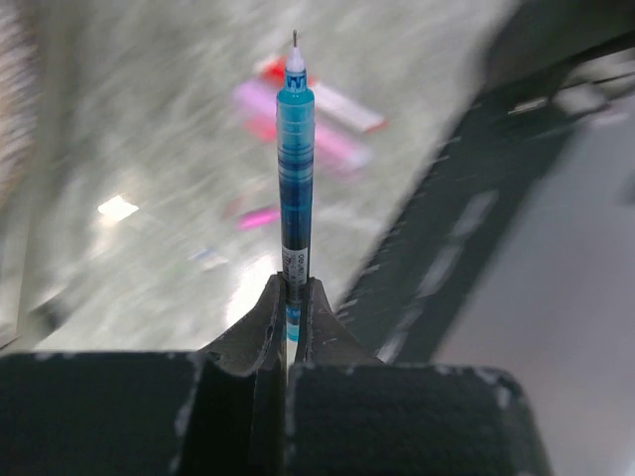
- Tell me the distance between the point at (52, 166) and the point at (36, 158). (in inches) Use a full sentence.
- The actual distance between the point at (52, 166) and the point at (36, 158) is close to 2.4 in.
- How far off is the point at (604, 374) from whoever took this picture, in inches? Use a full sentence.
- The photo places the point at (604, 374) at a depth of 18.7 in.
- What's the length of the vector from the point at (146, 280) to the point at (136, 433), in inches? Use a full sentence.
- The Euclidean distance from the point at (146, 280) to the point at (136, 433) measures 12.4 in.
